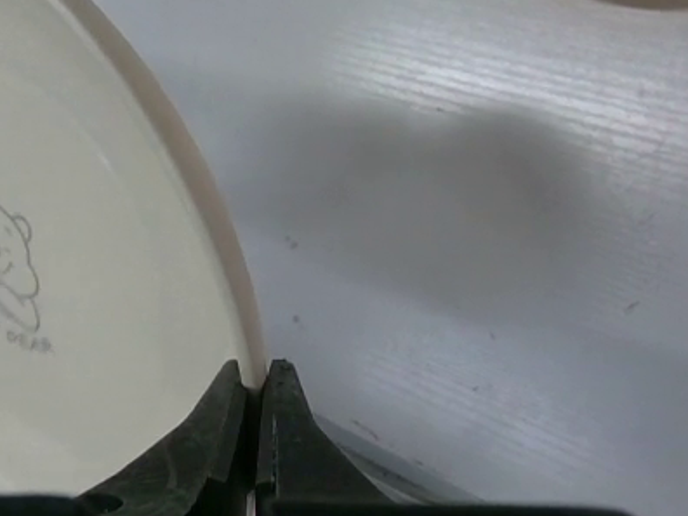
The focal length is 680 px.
Between the surface at (183,456) and the surface at (341,185), what's closest to the camera? Tell me briefly. Answer: The surface at (183,456), it seems.
Taking depth into account, what's the distance between the surface at (308,94) and the surface at (117,344) (inches)? Tell me briefly. Answer: Roughly 8.0 inches.
How far away from the viewer does the surface at (28,355) sit (inches)? Tell me briefly. Answer: 7.4 inches from the camera.
The surface at (110,230) is how far from the camera (inches)? Tell me briefly. Answer: Estimated at 6.2 inches.
